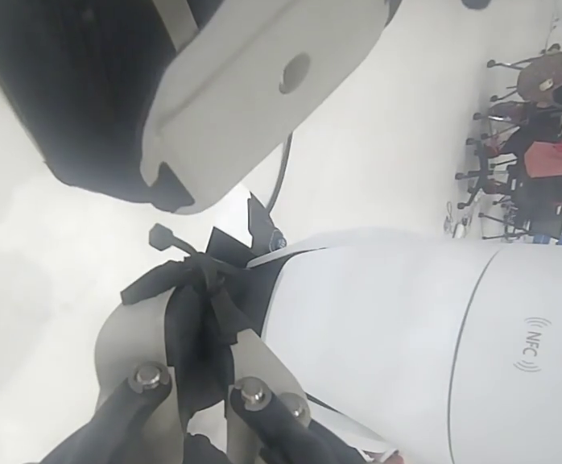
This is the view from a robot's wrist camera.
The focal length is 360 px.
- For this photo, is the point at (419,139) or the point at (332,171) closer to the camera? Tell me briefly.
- The point at (332,171) is in front.
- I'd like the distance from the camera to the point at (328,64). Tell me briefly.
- It's about 3.0 inches away.
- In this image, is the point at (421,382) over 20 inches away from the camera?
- no
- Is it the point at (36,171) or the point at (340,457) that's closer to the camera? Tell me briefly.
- That's the point at (340,457).
